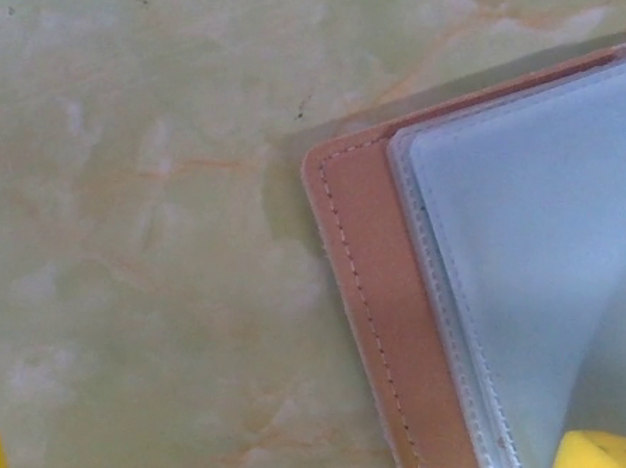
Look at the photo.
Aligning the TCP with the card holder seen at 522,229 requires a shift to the right.
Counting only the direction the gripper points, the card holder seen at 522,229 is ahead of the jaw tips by 2.4 centimeters.
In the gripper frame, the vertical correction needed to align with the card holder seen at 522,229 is 2.6 centimeters up.
